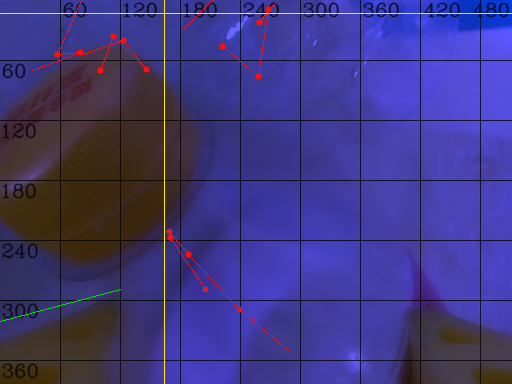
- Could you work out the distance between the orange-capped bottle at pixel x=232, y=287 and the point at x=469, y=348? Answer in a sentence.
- The distance separating the orange-capped bottle at pixel x=232, y=287 and the point at x=469, y=348 is roughly 3.5 centimeters.
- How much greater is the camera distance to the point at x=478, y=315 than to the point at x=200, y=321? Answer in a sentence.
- How much farther the point at x=478, y=315 is than the point at x=200, y=321 from the camera: 21.2 centimeters.
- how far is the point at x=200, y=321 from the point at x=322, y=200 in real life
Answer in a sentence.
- The 3D distance between the point at x=322, y=200 and the point at x=200, y=321 comes to 3.0 centimeters.
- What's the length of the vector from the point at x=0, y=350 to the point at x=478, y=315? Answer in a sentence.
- distance from the point at x=0, y=350 to the point at x=478, y=315 is roughly 27.1 centimeters
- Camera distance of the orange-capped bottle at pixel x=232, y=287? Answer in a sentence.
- The distance from the camera to the orange-capped bottle at pixel x=232, y=287 is 8.1 centimeters.
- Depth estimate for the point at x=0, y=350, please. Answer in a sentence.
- The camera is separated from the point at x=0, y=350 by 7.6 centimeters.
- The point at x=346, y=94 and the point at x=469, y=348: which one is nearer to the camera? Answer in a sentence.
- From the camera's viewpoint, the closer of the point at x=346, y=94 and the point at x=469, y=348 is the point at x=469, y=348.
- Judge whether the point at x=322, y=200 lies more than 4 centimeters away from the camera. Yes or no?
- Yes.
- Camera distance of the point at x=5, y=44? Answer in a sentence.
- The z-distance from the camera to the point at x=5, y=44 is 9.4 centimeters.
